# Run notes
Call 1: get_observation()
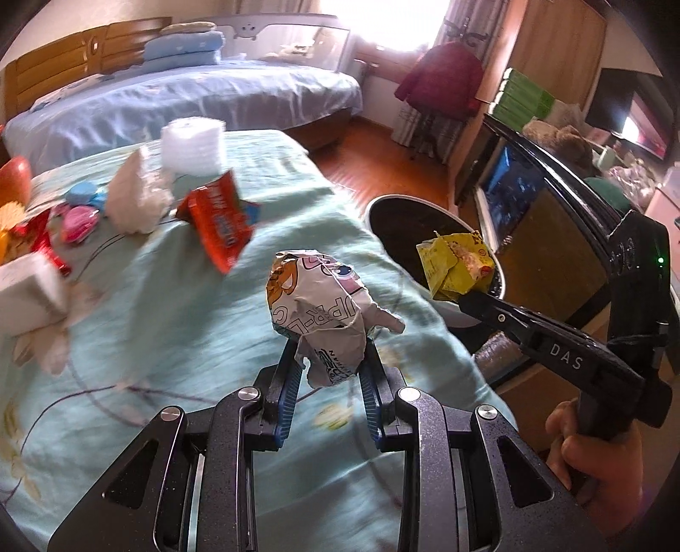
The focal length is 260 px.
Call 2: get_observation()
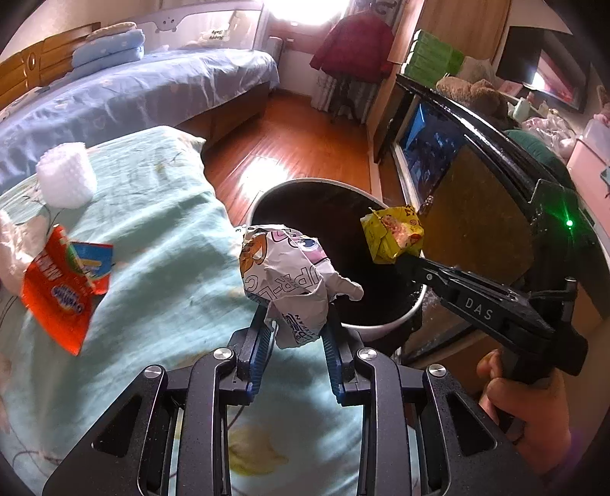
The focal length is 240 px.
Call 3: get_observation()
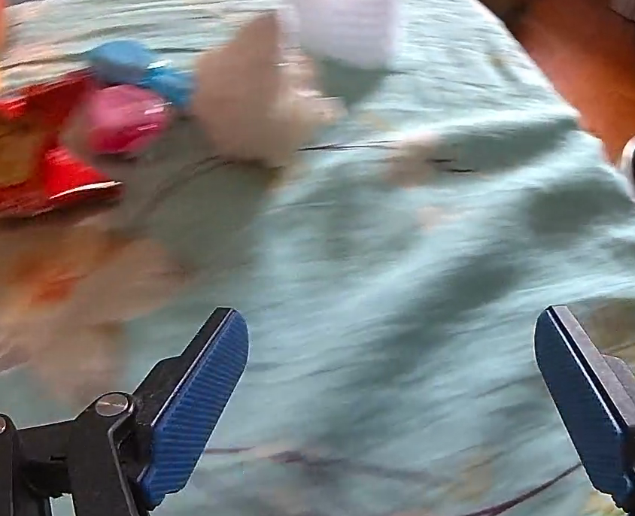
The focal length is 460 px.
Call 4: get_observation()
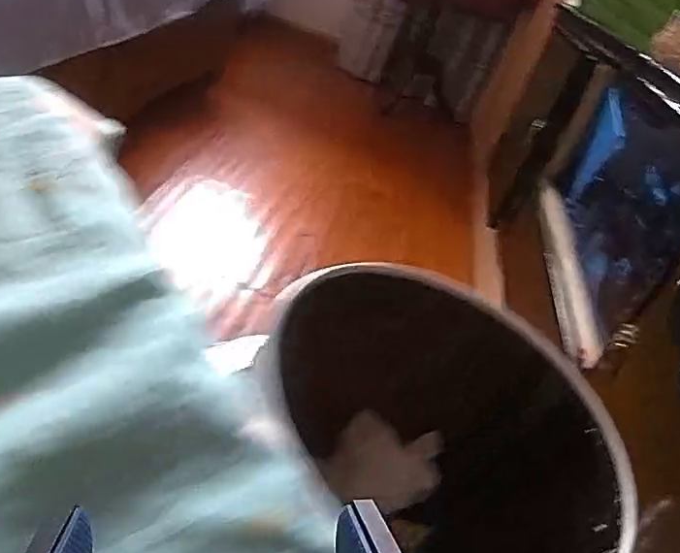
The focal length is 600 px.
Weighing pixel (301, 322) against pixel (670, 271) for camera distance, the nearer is pixel (301, 322).
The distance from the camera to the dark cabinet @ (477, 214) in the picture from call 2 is twelve inches.
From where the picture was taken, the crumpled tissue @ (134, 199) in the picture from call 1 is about six inches away.
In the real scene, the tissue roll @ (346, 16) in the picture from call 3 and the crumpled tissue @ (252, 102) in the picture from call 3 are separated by four inches, point to point.
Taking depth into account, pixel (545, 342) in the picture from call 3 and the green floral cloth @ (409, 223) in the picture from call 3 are four inches apart.
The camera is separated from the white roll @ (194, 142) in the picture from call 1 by nine inches.
